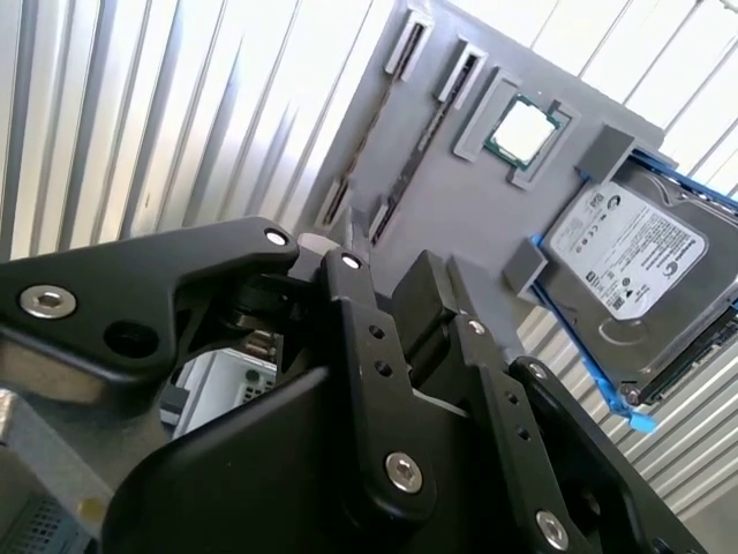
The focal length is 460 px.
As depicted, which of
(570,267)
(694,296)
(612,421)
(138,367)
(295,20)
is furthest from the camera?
(612,421)

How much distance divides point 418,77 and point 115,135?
20.4 centimetres

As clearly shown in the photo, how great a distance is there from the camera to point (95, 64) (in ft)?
0.928

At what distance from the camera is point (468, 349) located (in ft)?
0.356

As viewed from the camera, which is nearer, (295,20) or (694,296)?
(694,296)

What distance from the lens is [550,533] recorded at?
0.065 meters

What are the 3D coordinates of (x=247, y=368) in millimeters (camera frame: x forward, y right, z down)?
(325, -86, 66)

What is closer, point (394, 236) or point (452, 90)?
point (452, 90)

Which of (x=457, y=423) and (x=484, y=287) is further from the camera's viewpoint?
(x=484, y=287)

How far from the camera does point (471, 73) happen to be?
27.1cm

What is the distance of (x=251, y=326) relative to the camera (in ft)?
0.335

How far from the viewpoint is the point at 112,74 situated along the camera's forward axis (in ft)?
0.939

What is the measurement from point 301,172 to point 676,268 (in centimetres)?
23.4

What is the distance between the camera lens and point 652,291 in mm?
239

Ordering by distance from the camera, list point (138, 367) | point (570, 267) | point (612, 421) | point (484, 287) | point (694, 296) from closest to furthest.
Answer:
point (138, 367)
point (694, 296)
point (570, 267)
point (484, 287)
point (612, 421)

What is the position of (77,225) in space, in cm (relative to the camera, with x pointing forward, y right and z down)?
(33.5, -21.5, -3.8)

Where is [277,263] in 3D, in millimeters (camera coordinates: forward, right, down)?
(104, -21, -3)

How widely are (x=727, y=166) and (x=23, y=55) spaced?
1.580 ft

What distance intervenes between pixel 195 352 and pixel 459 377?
5.8cm

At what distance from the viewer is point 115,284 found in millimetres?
70

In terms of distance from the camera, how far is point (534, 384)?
0.112 metres

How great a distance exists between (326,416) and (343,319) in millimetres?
21

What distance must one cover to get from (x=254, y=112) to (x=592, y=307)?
24.7 cm
